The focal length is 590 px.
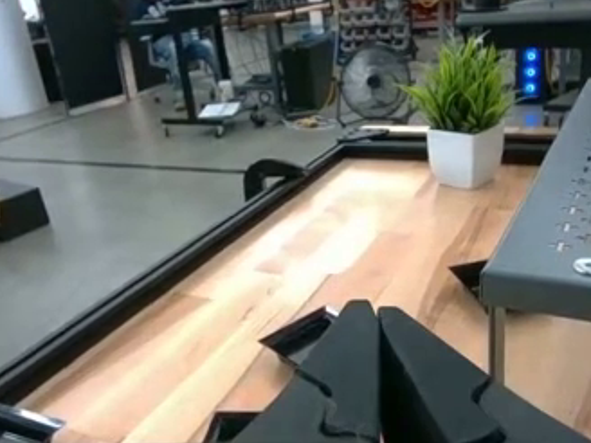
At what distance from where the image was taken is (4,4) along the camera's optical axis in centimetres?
454.9

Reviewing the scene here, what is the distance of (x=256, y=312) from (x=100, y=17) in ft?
15.674

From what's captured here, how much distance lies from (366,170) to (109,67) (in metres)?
4.531

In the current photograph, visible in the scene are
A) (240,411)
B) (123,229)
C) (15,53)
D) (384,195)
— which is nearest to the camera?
(240,411)

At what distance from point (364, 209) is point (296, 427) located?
0.594 m

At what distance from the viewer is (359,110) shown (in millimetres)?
3957

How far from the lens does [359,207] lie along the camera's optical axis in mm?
651

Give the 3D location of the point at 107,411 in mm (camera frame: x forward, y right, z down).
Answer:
(387, -123, 125)

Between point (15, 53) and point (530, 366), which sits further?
point (15, 53)

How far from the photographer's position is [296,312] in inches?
18.62

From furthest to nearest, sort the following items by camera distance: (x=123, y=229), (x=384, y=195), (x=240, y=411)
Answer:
1. (x=123, y=229)
2. (x=384, y=195)
3. (x=240, y=411)

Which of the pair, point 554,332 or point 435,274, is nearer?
point 554,332

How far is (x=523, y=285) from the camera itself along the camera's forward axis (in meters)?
0.174

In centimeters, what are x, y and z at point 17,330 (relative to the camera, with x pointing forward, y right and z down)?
(212.9, -99.2, 39.0)

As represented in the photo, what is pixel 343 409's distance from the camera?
0.216 ft

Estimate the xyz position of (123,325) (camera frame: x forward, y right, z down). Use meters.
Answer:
(0.489, -0.142, 0.086)

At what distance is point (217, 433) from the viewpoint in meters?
0.325

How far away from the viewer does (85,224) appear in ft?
9.484

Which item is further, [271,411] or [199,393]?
[199,393]

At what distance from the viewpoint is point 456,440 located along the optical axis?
6.0cm

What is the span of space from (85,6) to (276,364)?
4844mm

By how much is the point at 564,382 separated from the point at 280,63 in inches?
160.76

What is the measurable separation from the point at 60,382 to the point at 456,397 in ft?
1.366
